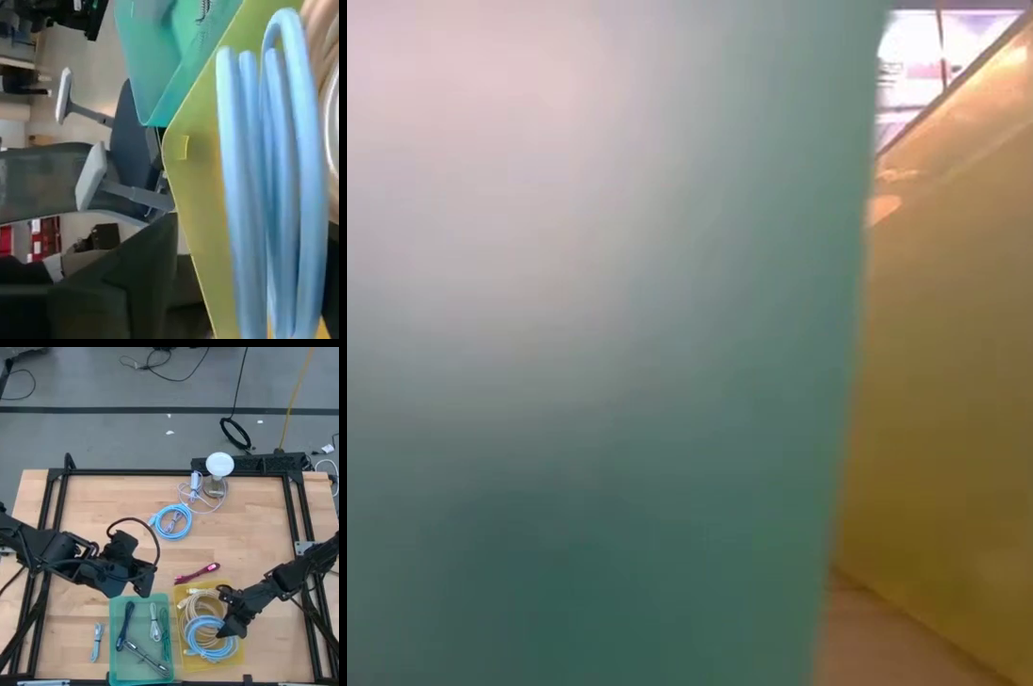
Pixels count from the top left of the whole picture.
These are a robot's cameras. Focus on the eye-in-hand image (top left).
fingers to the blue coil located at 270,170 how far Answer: about 3.3 centimetres
